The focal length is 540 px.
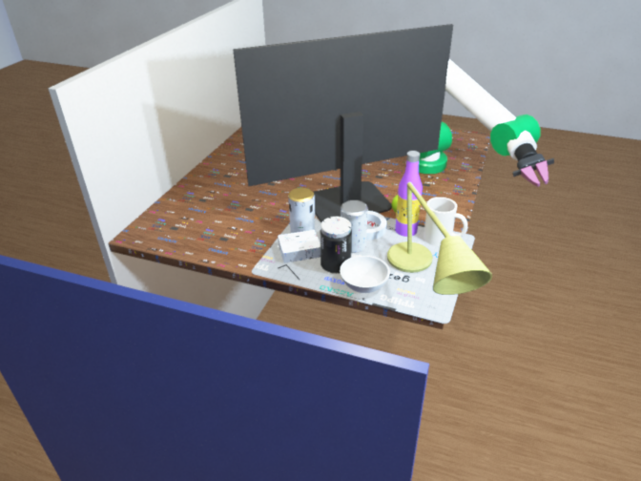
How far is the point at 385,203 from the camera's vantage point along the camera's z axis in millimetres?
1548

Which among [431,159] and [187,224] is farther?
[431,159]

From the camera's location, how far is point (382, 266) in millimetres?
1283

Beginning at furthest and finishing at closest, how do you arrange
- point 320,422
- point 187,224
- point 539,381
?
point 539,381 > point 187,224 > point 320,422

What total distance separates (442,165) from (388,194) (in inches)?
8.70

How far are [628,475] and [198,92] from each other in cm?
194.7

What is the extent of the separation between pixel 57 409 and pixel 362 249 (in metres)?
0.794

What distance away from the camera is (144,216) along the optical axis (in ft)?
5.034

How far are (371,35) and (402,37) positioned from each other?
0.085 m

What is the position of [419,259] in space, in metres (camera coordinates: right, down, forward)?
(0.244, 0.046, 1.328)

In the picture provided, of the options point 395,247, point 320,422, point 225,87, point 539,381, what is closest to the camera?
point 320,422

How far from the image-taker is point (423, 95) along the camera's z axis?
1454 mm

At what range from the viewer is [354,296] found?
1250mm

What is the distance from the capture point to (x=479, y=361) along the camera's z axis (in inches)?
89.85

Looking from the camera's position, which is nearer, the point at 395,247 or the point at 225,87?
the point at 395,247

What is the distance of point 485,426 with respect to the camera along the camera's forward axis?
202.8 centimetres

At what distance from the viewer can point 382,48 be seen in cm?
133.5

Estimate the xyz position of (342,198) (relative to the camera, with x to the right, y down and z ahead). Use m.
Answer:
(0.063, -0.120, 1.520)

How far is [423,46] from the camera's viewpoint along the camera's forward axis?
137.2 centimetres

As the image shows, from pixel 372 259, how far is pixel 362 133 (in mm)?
350

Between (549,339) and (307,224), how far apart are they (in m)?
1.509

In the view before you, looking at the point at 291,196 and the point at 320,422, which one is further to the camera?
the point at 291,196

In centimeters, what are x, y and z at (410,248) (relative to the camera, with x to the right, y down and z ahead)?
(22.5, 2.0, 133.9)
